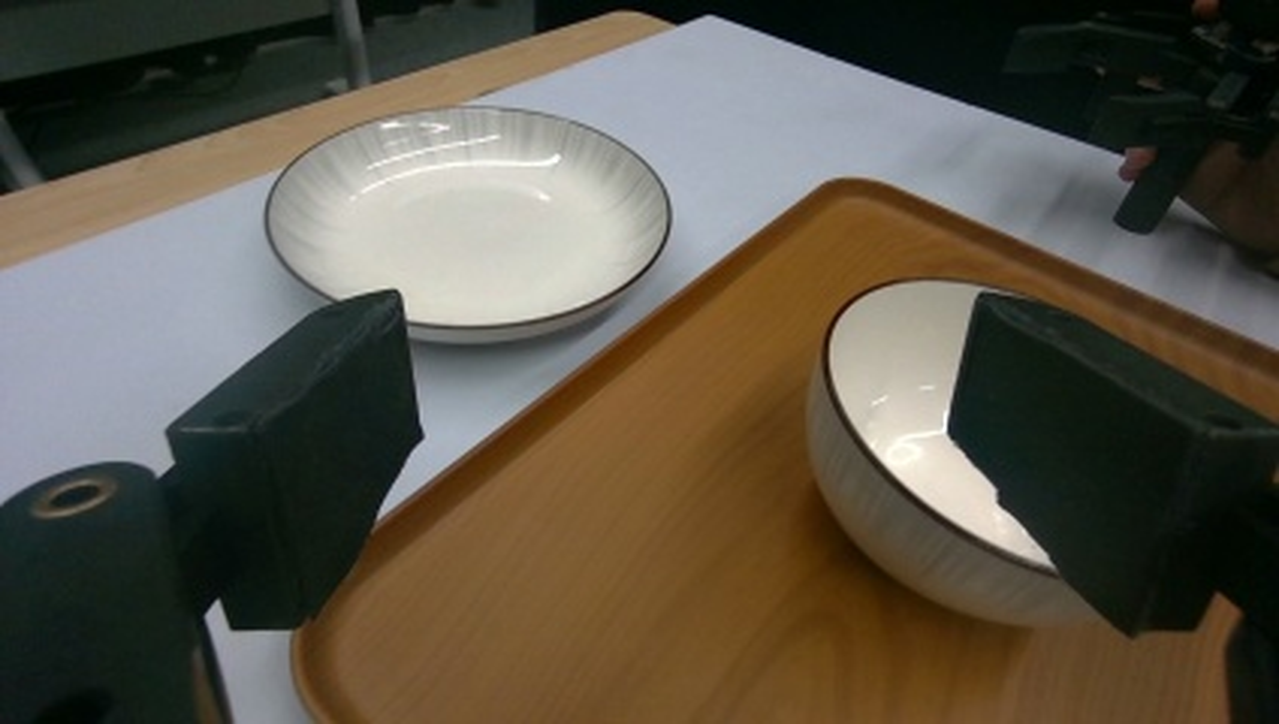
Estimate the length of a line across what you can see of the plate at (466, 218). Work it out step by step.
Physical size ≈ 17.6 cm
Edge pixels: (266, 224), (668, 224)
Size in pixels = 668 - 266 = 402 px
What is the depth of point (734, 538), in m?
0.224
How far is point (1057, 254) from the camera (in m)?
0.381
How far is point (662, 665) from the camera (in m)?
0.192
